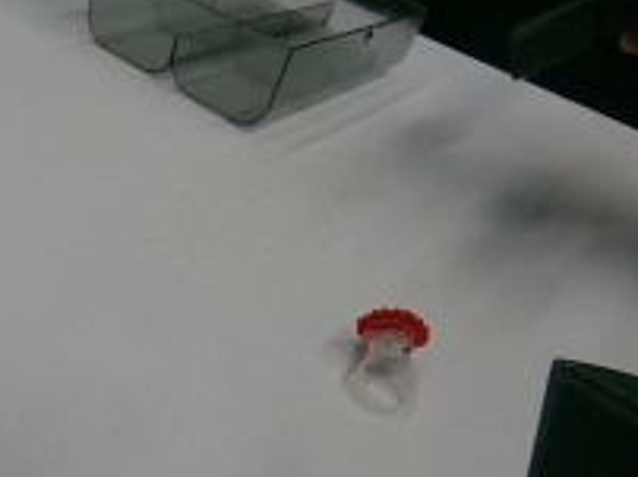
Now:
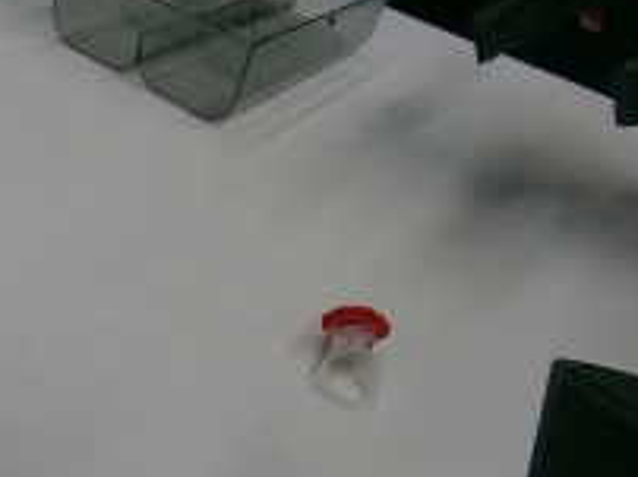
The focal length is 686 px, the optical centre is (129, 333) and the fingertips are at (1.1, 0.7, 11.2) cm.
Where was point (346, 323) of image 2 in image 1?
[383, 327]
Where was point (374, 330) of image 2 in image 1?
[412, 335]
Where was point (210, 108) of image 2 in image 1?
[242, 115]
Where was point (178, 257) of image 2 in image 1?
[207, 257]
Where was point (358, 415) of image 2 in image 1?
[394, 422]
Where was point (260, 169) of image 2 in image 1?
[292, 176]
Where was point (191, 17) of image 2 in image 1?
[229, 20]
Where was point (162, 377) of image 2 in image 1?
[190, 375]
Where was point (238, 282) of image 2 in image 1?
[269, 284]
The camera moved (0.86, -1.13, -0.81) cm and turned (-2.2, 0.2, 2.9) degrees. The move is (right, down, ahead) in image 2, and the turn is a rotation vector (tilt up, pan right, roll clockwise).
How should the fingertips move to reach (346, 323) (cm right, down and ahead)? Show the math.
Match in image 1: (383, 327)
Lens distortion: small
With the camera's turn undone = (383, 327) rotated by (2.2, -0.2, -2.9) degrees = (379, 288)
Disparity in y = 288 - 323 = -35 px
Pixels from centre = 288 - 333 = -45 px
Depth = (focal length * move down - pixels from centre * move ahead) / disparity = (686 * (-1.13) - (-45) * (-0.81)) / (-35) = (-775.18 - 36.45) / (-35) = -811.63 / (-35) = 23.2 cm
Right of the camera = (x - centre x) * depth / focal length = (346 - 129) * 23.2 / 686 = 7.3 cm
Down from the camera = (y - centre y) * depth / focal length = (323 - 333) * 23.2 / 686 = -0.3 cm
From the fingertips = (right, down, depth) - fingertips = (7.3, -0.3, 23.2) - (1.1, 0.7, 11.2) = (6.2, -1.0, 12.0) cm
Between the fingers? no
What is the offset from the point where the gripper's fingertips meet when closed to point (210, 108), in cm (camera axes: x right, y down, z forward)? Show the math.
Match in image 1: (242, 115)
Lens distortion: small
With the camera's turn undone = (242, 115) rotated by (2.2, -0.2, -2.9) degrees = (229, 80)
Disparity in y = 80 - 108 = -28 px
Pixels from centre = 80 - 333 = -253 px
Depth = (focal length * move down - pixels from centre * move ahead) / disparity = (686 * (-1.13) - (-253) * (-0.81)) / (-28) = (-775.18 - 204.93) / (-28) = -980.11 / (-28) = 35.0 cm
Right of the camera = (x - centre x) * depth / focal length = (210 - 129) * 35.0 / 686 = 4.1 cm
Down from the camera = (y - centre y) * depth / focal length = (108 - 333) * 35.0 / 686 = -11.5 cm
From the fingertips = (right, down, depth) - fingertips = (4.1, -11.5, 35.0) - (1.1, 0.7, 11.2) = (3.0, -12.2, 23.8) cm
Between the fingers? no
